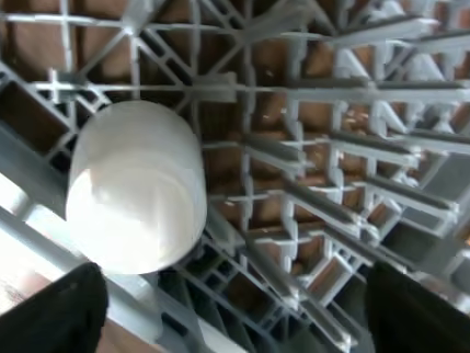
Q: Is the small white cup at (x=137, y=185) at a distance of less than 200 mm from the tips of the gripper fingers?
A: Yes
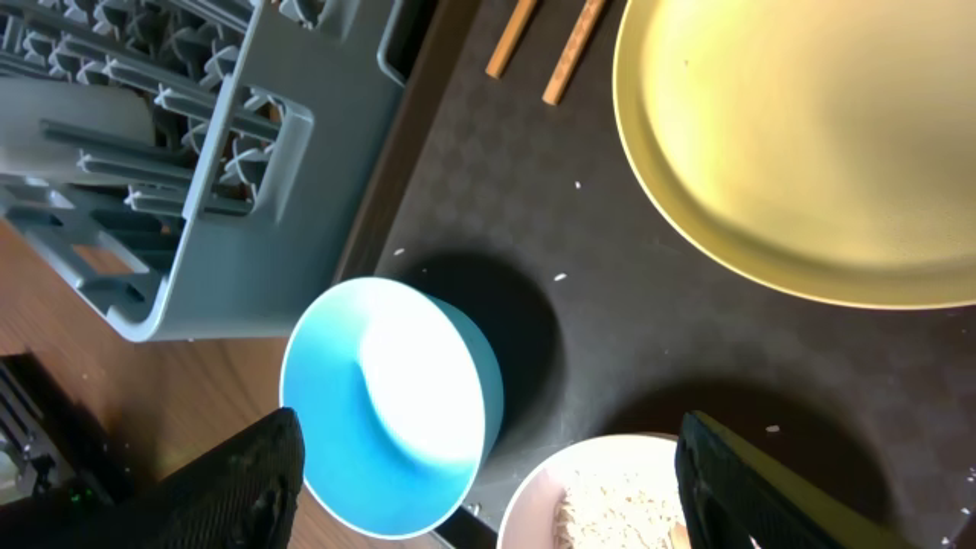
Q: Is the dark serving tray at (x=502, y=199) at a distance of less than 90 mm from the tips of the gripper fingers?
A: No
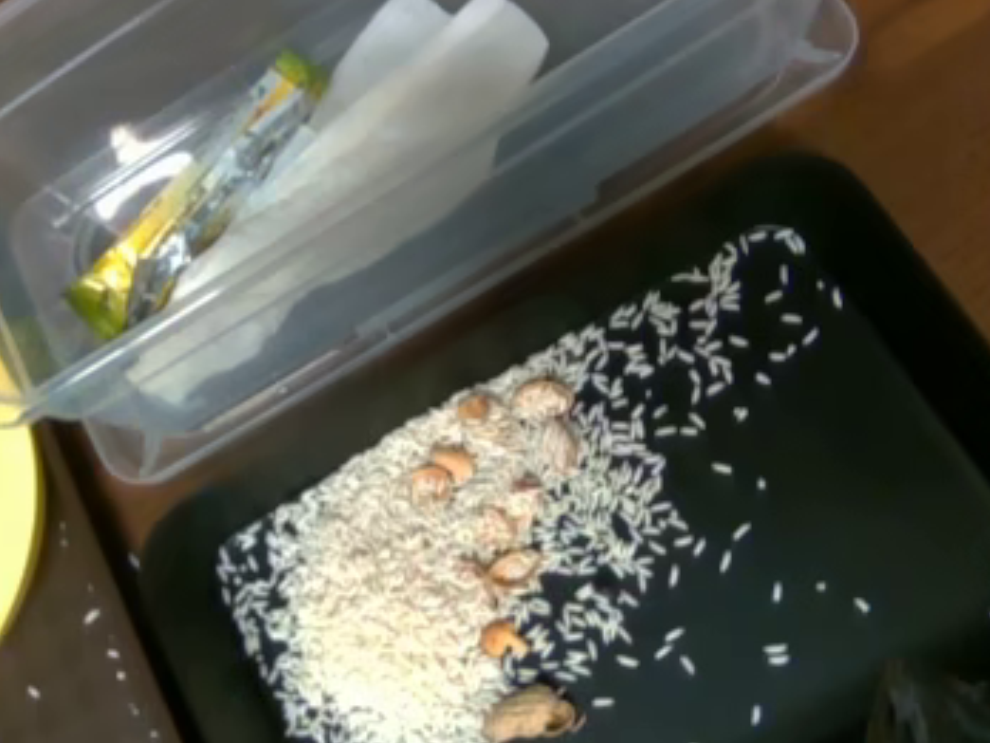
Q: Is the black tray at (x=982, y=493) at a distance of less than 100 mm from the tips of the gripper fingers?
A: No
